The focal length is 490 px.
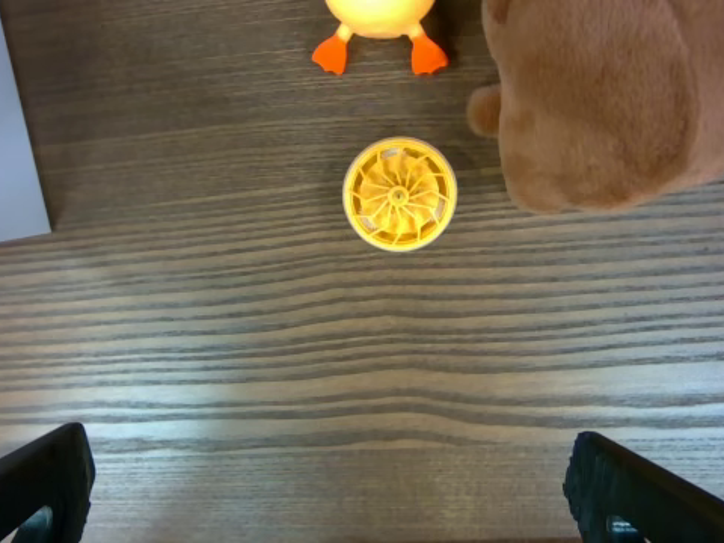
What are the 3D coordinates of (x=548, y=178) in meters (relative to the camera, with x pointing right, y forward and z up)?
(0.072, 0.193, 0.036)

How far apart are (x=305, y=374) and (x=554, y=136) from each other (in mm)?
171

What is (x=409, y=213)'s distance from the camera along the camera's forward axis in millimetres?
223

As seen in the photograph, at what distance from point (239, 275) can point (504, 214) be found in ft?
0.459

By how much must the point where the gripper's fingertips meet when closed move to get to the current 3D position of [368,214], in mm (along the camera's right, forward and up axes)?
(8, 130, 60)

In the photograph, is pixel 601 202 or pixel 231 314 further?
pixel 231 314

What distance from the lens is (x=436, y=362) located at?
0.261m

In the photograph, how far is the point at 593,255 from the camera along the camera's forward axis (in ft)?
0.800

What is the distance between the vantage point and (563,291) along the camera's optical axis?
9.78 inches

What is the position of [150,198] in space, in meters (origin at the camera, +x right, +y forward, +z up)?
(-0.113, 0.256, 0.039)

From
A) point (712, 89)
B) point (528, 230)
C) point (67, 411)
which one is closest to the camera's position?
point (712, 89)

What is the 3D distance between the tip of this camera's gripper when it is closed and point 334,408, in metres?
0.181

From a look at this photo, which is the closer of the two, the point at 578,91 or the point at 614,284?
the point at 578,91

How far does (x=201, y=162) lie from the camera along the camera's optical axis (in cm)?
25.0

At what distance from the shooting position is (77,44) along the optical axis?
0.796ft

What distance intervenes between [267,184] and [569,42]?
148 millimetres

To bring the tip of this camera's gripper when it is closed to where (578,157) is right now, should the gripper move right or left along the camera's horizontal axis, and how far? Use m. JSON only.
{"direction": "right", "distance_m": 0.082}

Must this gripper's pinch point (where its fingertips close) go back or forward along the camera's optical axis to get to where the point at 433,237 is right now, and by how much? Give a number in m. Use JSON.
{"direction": "forward", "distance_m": 0.129}

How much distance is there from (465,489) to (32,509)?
243mm

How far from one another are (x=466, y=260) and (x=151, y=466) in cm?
22.2

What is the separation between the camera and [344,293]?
258 mm

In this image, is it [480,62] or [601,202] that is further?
[480,62]

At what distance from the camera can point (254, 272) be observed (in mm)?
259

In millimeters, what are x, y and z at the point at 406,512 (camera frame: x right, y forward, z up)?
(25, 280, -137)

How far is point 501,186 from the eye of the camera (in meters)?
0.241

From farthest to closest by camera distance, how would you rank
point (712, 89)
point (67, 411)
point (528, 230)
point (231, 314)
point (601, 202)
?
1. point (67, 411)
2. point (231, 314)
3. point (528, 230)
4. point (601, 202)
5. point (712, 89)

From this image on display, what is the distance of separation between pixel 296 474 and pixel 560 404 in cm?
15.1
